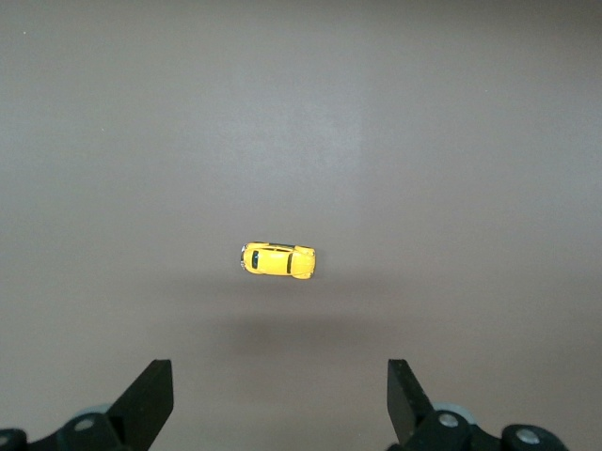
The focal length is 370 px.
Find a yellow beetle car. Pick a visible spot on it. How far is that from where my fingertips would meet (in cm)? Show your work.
Where the fingertips would meet: pixel (281, 367), depth: about 16.4 cm
Yellow beetle car: pixel (273, 258), depth: about 51.7 cm
Forward = object depth - fingertip depth = 51.7 - 16.4 = 35.3 cm
Right of the fingertips: about -3.3 cm
Down from the fingertips: about -2.1 cm
Distance = sqrt(forward^2 + right^2 + down^2) = sqrt(35.3^2 + (-3.3)^2 + (-2.1)^2) = 35.5 cm
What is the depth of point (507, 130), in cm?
54.3
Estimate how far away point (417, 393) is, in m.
0.120
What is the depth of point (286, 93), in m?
0.534
